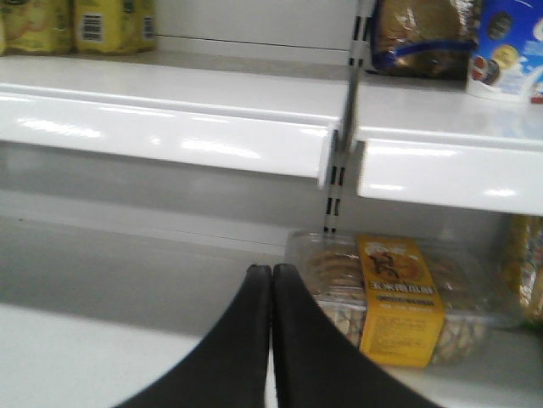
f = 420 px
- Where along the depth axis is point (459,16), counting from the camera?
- The depth of point (459,16) is 16.1 inches.
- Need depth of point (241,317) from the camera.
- The range from the camera to point (241,317) is 3.4 inches.
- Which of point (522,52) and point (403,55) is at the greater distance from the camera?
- Between point (403,55) and point (522,52), the one that lies farther from the camera is point (403,55).
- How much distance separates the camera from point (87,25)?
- Point (87,25) is at a depth of 18.3 inches.
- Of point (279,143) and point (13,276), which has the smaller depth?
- Looking at point (279,143) and point (13,276), what sits nearer the lens is point (279,143).
